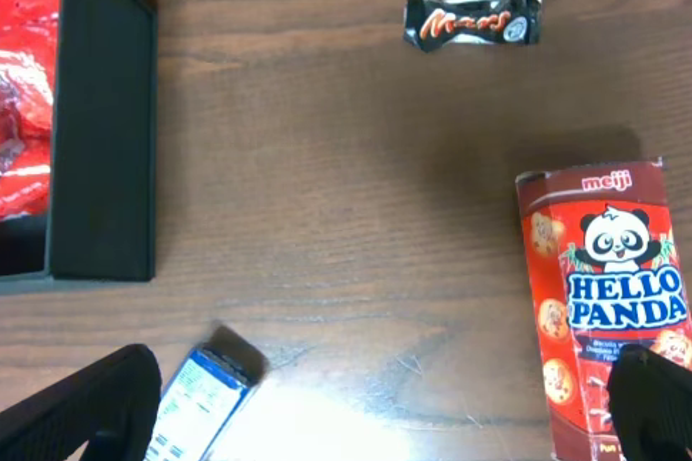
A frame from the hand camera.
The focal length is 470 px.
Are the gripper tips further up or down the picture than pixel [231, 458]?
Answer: Up
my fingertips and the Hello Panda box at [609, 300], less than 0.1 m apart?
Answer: No
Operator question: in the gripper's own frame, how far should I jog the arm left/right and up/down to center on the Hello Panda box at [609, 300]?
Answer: Right 0.108 m, down 0.059 m
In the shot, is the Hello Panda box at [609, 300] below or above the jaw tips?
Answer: Above
